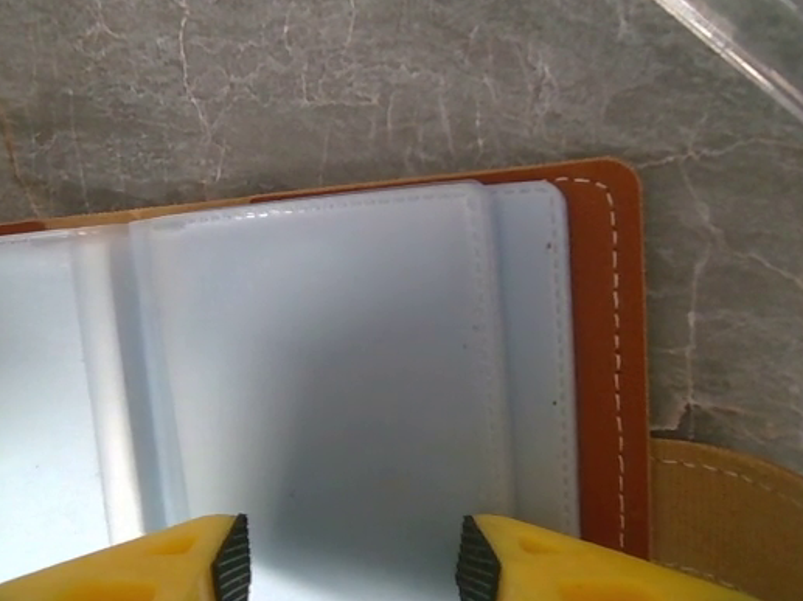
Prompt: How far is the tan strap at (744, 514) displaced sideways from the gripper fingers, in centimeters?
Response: Roughly 5.4 cm to the right for the tan strap at (744, 514).

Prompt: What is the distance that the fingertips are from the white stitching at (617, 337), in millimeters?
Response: Something like 49 mm.

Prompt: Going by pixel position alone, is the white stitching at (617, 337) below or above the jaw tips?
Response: In the picture, the white stitching at (617, 337) is above the jaw tips.

